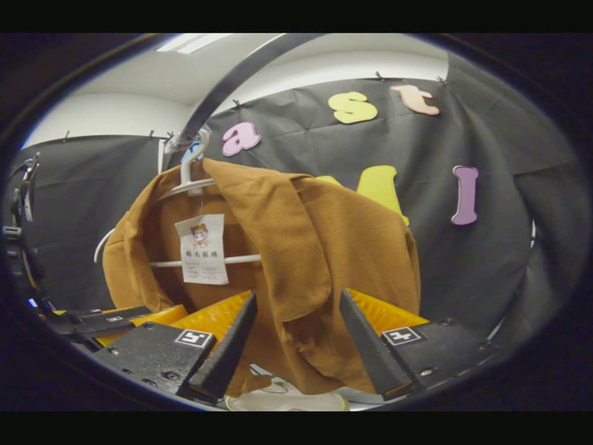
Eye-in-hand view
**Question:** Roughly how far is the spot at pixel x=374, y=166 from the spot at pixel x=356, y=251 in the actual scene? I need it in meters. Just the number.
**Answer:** 0.615

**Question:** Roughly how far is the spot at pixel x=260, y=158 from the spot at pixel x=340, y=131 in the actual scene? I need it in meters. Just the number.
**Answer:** 0.349

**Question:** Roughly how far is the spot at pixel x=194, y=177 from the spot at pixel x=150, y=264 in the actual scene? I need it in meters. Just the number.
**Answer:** 0.115

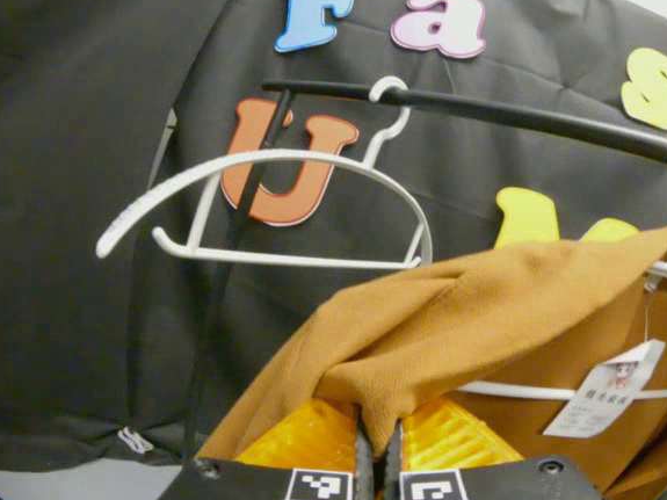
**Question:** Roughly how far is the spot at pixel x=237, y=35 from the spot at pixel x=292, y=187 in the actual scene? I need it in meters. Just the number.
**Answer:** 0.459

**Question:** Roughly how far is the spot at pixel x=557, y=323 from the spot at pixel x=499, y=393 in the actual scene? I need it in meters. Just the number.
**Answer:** 0.062

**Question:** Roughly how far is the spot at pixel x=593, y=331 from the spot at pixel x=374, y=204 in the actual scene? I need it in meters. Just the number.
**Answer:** 0.560

